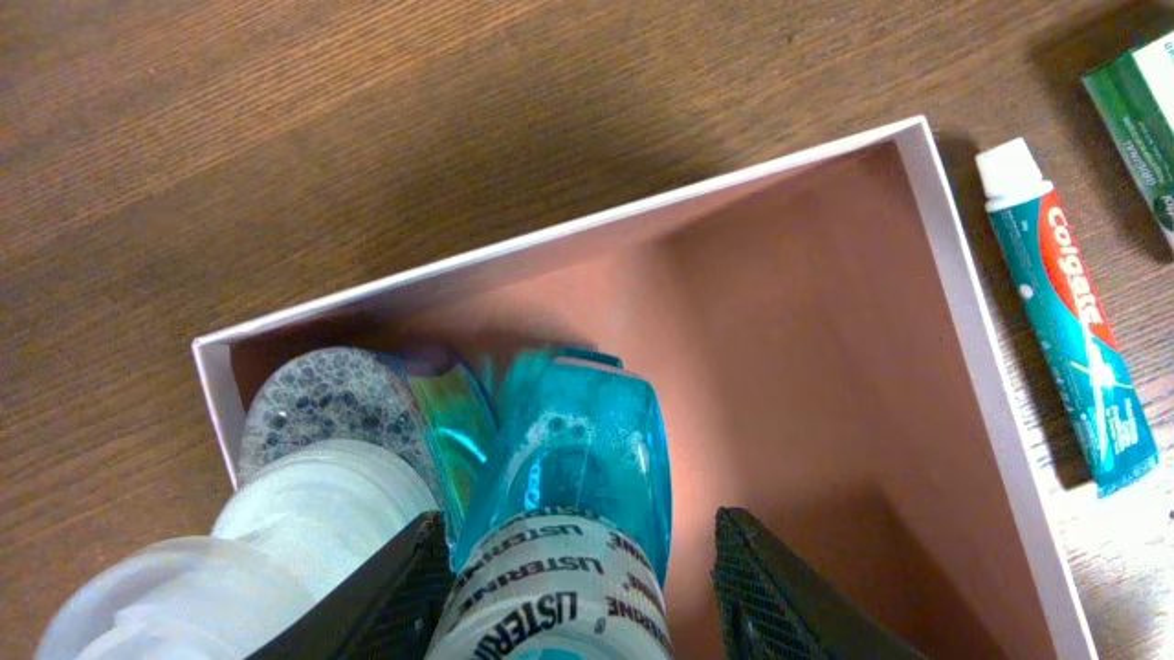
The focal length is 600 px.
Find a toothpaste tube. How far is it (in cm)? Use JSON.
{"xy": [1030, 219], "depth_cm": 22.1}
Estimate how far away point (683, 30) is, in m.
0.24
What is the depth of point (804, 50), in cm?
24.0
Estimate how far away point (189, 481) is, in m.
0.24
